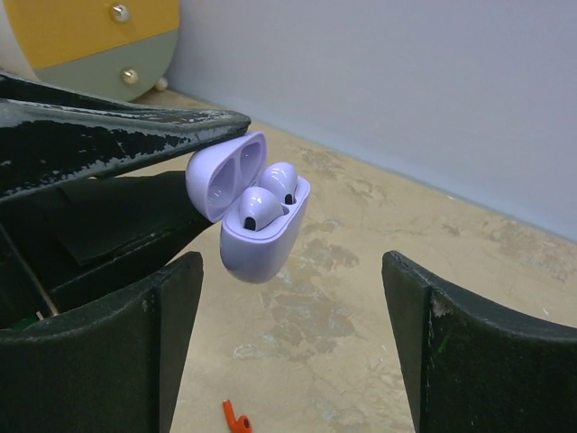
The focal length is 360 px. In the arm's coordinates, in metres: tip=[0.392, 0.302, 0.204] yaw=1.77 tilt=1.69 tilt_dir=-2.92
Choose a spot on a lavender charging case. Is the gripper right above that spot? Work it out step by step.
Lavender charging case: pixel (221, 170)
Going straight down, the gripper lands at: (291, 258)
Offset right in the image: about -0.029 m
Offset up in the image: about 0.001 m
Image right, in the arm's axes = (cos(yaw), sin(yaw)) = (cos(1.77), sin(1.77)) = (-0.198, 0.980)
Image up, in the arm's axes = (-sin(yaw), cos(yaw)) = (-0.980, -0.198)
Move = offset right * image right + offset up * image up = -0.029 * (-0.198, 0.980) + 0.001 * (-0.980, -0.198) = (0.005, -0.029) m
Target = tip + move = (0.392, 0.302) + (0.005, -0.029) = (0.397, 0.273) m
Distance to move = sqrt(0.005^2 + (-0.029)^2) = 0.029 m
Lined up (within 0.02 m)? 0.029 >= 0.02, so no
